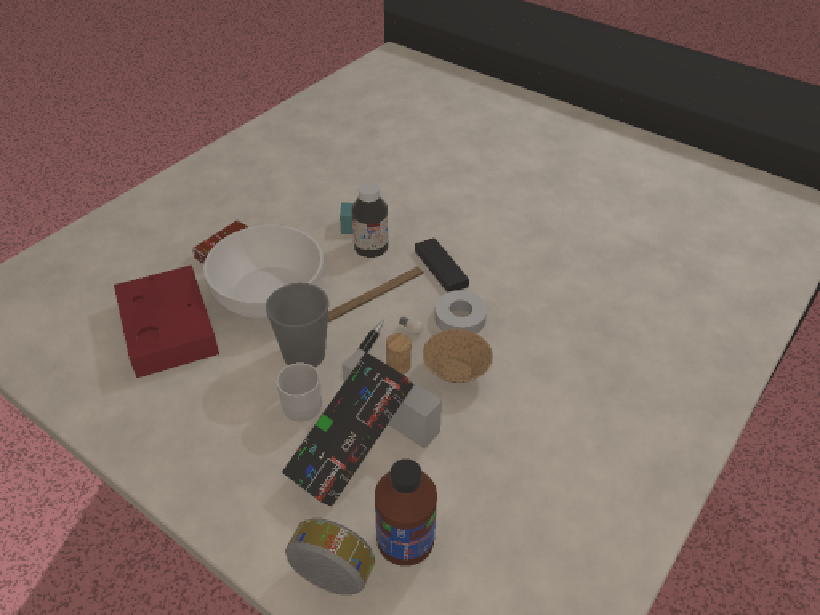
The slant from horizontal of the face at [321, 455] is 26°.
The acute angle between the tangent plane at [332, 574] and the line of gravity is 0°.
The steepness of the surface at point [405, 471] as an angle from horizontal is 0°.
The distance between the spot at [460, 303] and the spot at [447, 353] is 9.2 cm.
